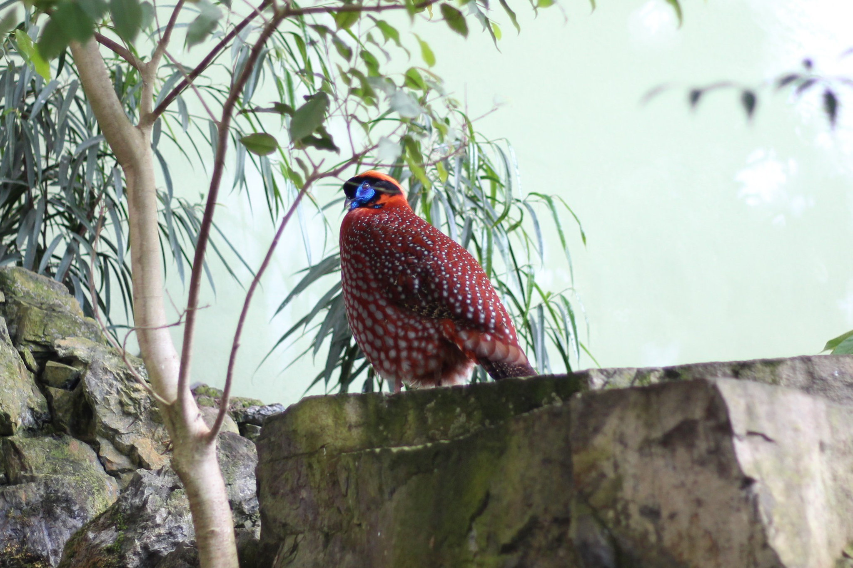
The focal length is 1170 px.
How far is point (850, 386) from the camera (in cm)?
175.1
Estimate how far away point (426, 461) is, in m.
1.725
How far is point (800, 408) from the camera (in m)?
1.471
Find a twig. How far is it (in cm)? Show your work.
Position in the image: (211, 210)
Edge pixels: (181, 408), (280, 13)
Apparent size = √((280 − 181)² + (408 − 13)²) = 407 px
Physical size ≈ 61.5 cm
Depth = focal length × physical size / apparent size = 1170 × 61.5 / 407 = 176.8 cm
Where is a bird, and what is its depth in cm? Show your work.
Position in the image: (419, 295)
Edge pixels: (344, 184), (494, 378)
Apparent size = √((494 − 344)² + (378 − 184)²) = 245 px
Physical size ≈ 45.2 cm
Depth = focal length × physical size / apparent size = 1170 × 45.2 / 245 = 215.9 cm
